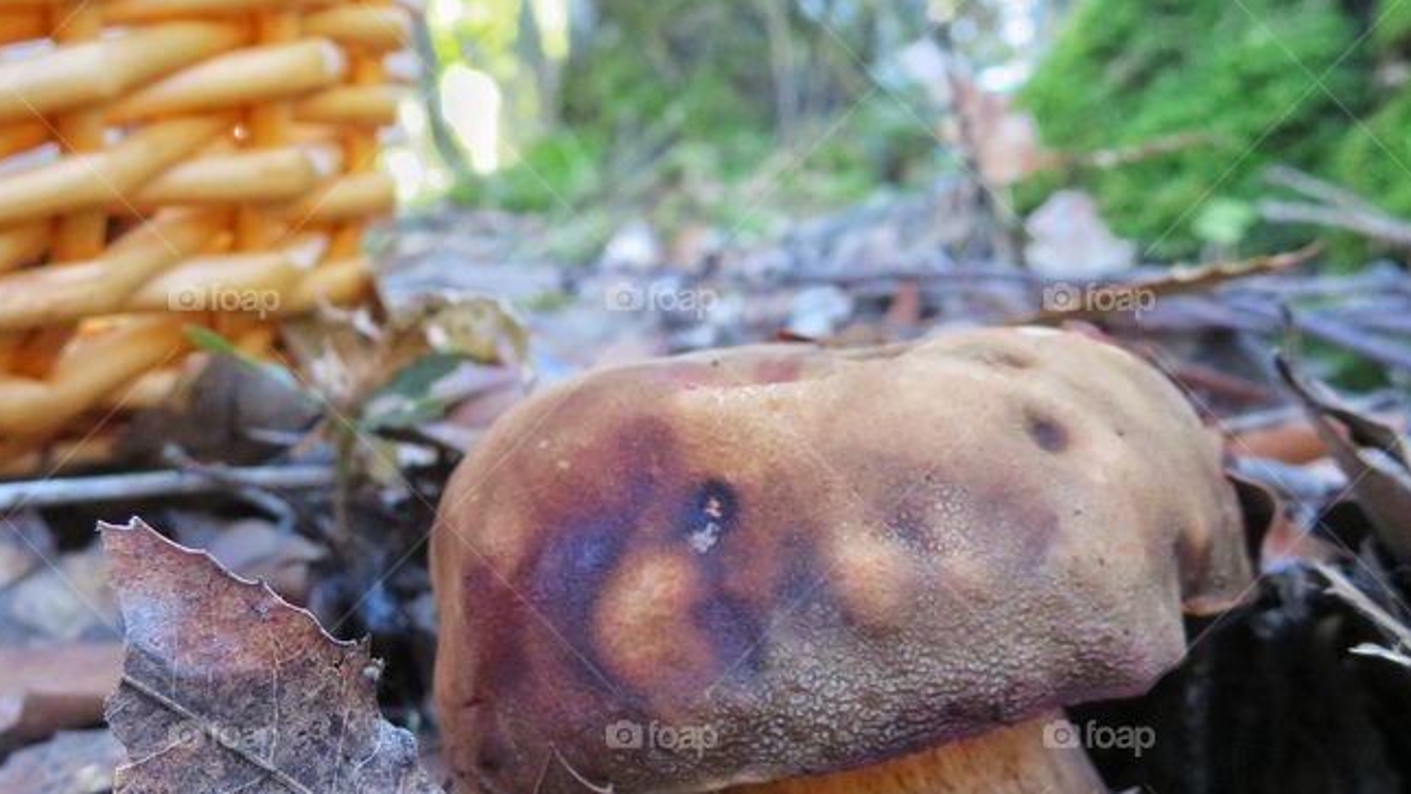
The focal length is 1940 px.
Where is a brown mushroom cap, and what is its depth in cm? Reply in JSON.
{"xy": [812, 558], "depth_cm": 20.3}
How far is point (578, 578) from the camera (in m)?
0.210
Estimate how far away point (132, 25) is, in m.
0.273
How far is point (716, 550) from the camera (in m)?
0.206
